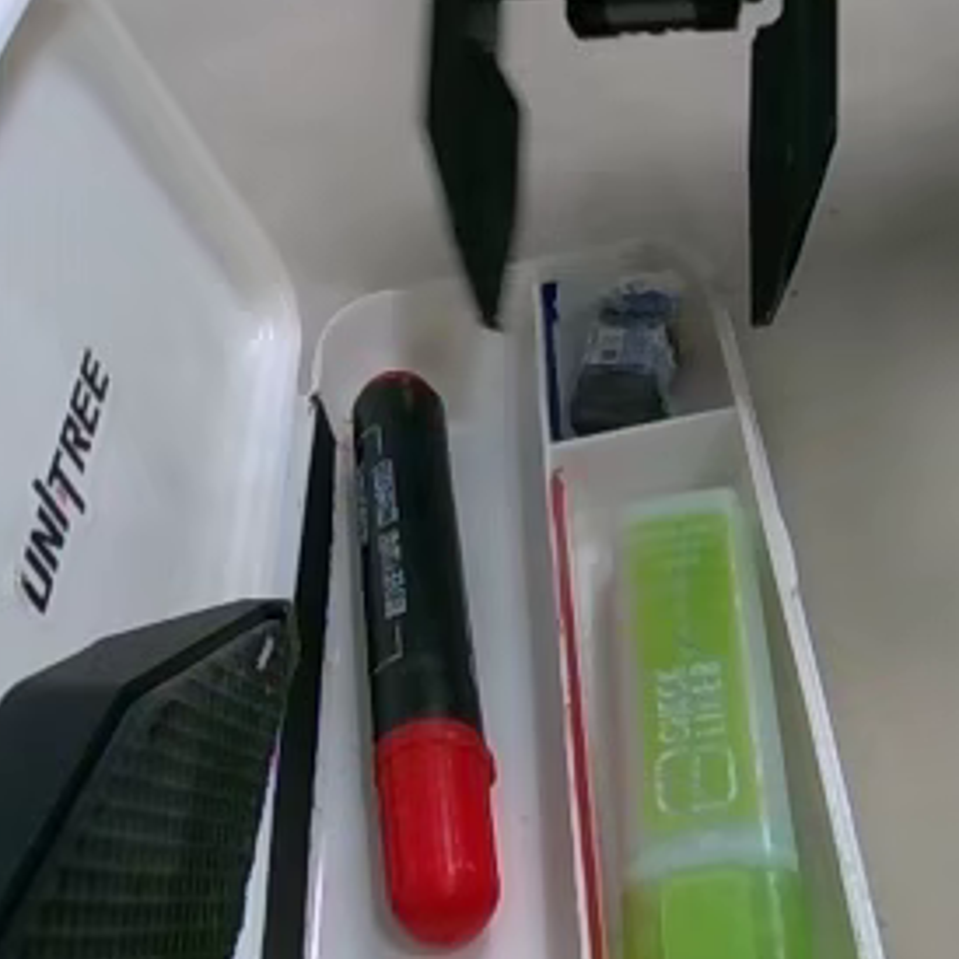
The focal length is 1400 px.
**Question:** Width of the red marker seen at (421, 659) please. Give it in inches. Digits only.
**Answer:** 0.7

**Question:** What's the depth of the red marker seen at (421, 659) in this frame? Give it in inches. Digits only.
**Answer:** 8.8

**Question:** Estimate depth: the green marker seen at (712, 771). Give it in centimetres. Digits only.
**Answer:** 20.7

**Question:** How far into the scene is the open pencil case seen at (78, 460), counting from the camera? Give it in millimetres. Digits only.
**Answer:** 206

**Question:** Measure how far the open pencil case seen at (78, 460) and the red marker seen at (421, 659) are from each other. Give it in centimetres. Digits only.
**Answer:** 6.0

